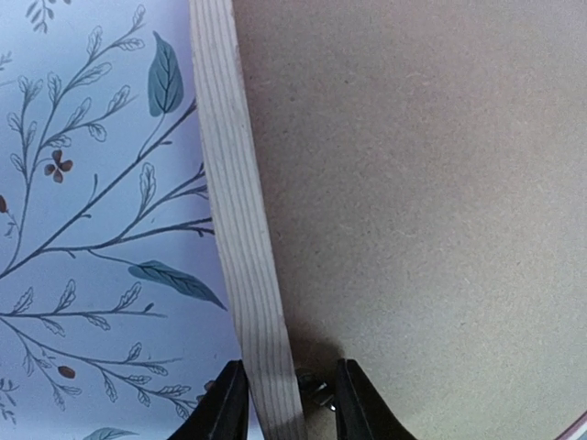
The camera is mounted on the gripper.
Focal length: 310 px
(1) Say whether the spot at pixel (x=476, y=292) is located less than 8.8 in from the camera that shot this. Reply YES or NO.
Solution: YES.
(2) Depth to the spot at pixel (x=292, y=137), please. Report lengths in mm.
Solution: 95 mm.
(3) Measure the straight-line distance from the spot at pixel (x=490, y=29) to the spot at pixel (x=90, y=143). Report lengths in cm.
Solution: 17 cm.
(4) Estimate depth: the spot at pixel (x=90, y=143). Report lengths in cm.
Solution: 9 cm.
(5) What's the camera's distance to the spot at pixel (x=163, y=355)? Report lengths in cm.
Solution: 10 cm.
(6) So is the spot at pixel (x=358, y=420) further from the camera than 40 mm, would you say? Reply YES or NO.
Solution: YES.
